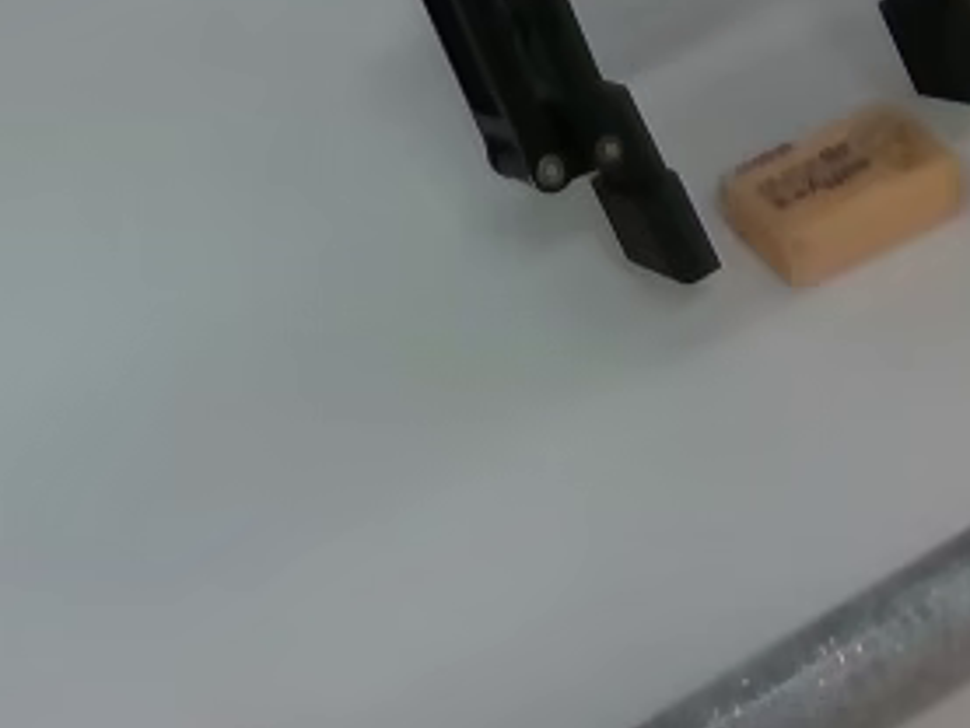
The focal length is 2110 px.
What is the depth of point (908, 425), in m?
0.32
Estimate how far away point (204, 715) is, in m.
0.31
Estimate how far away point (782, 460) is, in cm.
31.9
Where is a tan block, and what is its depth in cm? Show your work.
Pixel: (842, 187)
Edge pixels: (744, 242), (942, 144)
Span in pixels = sqrt((942 - 744)**2 + (242 - 144)**2) = 221 px
True span ~ 3.5 cm
Distance = focal length * true span / span in pixels = 2110 * 3.5 / 221 = 33.4 cm
